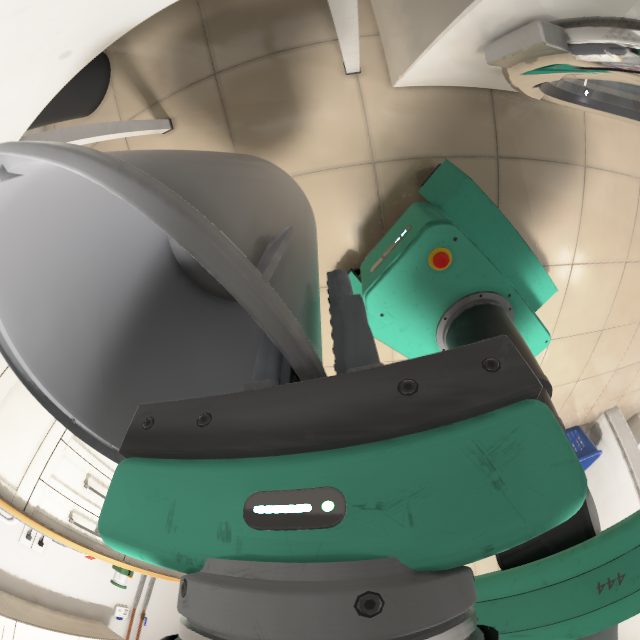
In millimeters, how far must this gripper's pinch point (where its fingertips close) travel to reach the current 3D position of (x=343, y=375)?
91

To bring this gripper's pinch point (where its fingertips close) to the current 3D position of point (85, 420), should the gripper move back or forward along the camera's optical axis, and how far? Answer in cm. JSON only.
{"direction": "forward", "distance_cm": 4.4}

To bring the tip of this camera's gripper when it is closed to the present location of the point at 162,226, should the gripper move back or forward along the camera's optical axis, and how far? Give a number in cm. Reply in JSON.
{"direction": "back", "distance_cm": 9.4}

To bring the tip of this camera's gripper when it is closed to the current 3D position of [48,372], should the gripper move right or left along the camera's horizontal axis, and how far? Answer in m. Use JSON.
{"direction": "left", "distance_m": 0.252}

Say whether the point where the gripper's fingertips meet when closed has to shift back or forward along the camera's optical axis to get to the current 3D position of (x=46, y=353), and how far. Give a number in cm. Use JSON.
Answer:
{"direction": "forward", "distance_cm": 2.0}

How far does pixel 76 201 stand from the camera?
146mm

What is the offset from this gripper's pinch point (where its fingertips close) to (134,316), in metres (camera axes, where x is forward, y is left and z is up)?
(0.131, 0.218, -0.012)

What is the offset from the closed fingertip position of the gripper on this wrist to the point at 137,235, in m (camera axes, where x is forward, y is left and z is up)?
(0.123, 0.215, 0.084)

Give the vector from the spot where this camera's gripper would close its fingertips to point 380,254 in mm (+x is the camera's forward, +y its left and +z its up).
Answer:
(439, -133, 127)

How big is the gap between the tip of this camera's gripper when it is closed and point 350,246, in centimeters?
62.4

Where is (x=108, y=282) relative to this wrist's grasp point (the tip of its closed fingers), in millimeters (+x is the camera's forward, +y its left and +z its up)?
(95, 231, 25)

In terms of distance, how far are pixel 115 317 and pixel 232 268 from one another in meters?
0.282

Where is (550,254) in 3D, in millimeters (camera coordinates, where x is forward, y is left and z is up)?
(660, -726, 206)

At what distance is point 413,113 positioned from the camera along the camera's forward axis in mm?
512

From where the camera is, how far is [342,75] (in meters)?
0.475

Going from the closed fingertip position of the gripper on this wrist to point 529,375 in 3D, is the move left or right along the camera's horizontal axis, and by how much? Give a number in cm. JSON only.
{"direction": "right", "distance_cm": 4.8}

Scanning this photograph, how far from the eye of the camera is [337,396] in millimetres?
62

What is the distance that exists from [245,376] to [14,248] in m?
0.256

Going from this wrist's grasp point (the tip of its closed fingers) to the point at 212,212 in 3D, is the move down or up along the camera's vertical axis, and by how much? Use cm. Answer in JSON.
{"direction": "up", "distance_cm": 2.1}

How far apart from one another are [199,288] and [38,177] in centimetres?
30.5
